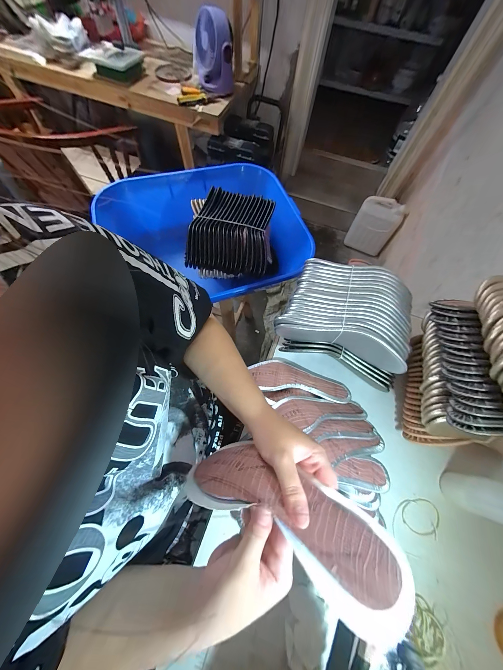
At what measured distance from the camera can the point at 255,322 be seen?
1.391 m

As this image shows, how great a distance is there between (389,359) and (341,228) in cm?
163.4

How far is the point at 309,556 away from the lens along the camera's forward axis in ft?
0.650

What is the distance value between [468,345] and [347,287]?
0.203m

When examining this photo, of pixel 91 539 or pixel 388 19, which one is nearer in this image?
pixel 91 539

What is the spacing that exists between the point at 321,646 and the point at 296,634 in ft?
0.119

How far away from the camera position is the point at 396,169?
55.68 inches

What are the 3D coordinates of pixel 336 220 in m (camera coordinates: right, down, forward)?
(0.636, -0.864, 1.681)

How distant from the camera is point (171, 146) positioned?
4.097ft

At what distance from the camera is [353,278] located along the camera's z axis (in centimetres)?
43.5

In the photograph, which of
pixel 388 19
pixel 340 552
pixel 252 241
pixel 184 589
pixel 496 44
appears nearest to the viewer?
pixel 340 552

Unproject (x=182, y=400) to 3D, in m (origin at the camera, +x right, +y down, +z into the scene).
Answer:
(-0.110, 0.105, 0.359)

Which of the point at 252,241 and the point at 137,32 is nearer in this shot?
the point at 252,241

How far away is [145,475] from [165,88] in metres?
1.566

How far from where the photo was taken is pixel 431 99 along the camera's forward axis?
1190 mm

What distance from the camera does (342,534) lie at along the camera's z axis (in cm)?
20.7

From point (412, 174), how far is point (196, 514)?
1.885 m

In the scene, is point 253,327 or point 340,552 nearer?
point 340,552

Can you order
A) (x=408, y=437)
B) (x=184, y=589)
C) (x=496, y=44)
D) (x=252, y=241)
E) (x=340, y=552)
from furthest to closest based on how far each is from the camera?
(x=496, y=44) → (x=252, y=241) → (x=408, y=437) → (x=184, y=589) → (x=340, y=552)

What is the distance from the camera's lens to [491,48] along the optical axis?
82.4cm

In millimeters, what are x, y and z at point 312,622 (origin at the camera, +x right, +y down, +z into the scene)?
(90, 426, 332)

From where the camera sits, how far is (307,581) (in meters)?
0.361

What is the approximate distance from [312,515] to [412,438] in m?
0.304
